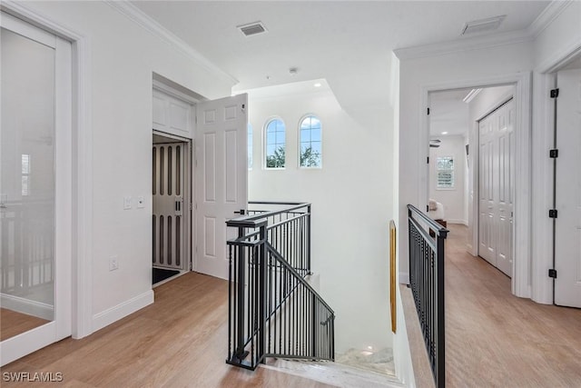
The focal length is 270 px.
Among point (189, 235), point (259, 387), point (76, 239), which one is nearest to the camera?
point (259, 387)

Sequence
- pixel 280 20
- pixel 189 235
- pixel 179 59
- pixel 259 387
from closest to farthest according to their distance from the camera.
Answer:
pixel 259 387, pixel 280 20, pixel 179 59, pixel 189 235

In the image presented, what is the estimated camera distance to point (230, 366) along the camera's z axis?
6.01 ft

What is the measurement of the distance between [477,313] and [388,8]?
289cm

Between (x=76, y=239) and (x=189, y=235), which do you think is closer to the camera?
(x=76, y=239)

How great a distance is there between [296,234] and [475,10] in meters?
2.95

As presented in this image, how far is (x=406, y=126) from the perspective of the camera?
10.4 feet

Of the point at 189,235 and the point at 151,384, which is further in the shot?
the point at 189,235

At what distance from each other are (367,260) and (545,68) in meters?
3.86

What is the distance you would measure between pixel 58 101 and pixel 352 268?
504cm

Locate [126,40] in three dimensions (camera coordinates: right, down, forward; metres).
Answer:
(-1.54, -1.44, 2.54)

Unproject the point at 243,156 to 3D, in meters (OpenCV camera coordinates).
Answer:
(-0.60, -0.48, 3.47)

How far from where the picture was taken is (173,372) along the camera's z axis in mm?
1771

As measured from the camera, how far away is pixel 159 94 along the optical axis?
3.21 m

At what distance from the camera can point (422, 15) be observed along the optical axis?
2.56 meters

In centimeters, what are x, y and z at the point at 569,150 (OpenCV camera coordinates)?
(265, -41, 256)

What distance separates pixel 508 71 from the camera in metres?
2.85

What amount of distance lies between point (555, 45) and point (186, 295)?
4.38 metres

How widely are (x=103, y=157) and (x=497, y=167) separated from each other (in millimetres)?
4677

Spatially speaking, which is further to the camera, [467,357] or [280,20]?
[280,20]

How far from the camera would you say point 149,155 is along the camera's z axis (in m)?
2.79

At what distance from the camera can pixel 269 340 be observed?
214 centimetres

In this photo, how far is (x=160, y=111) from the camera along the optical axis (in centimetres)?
323
